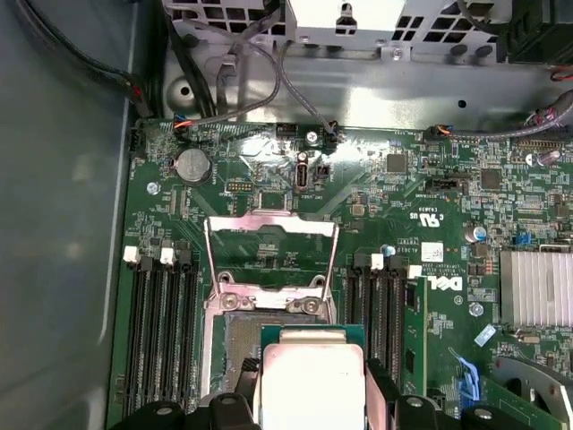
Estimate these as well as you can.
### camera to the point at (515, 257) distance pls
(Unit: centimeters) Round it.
I'd estimate 20 centimeters.

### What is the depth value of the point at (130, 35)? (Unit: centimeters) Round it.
Around 21 centimeters.

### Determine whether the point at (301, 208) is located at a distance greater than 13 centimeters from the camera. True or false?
True.

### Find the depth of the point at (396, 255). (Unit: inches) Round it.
It's about 8 inches away.

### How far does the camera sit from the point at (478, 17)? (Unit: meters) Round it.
Its depth is about 0.20 meters.

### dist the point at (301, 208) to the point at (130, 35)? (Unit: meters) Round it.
Close to 0.15 meters.

